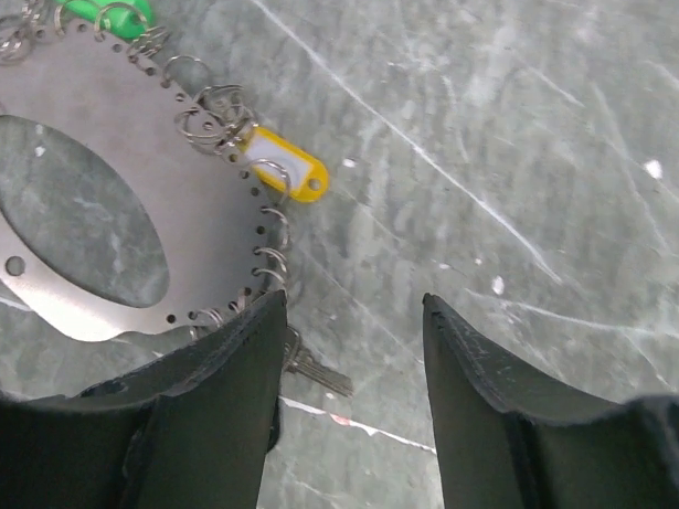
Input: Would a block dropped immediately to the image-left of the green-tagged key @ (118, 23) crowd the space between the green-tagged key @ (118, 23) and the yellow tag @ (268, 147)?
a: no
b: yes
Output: a: no
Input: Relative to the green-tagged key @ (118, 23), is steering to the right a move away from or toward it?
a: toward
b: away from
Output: b: away from
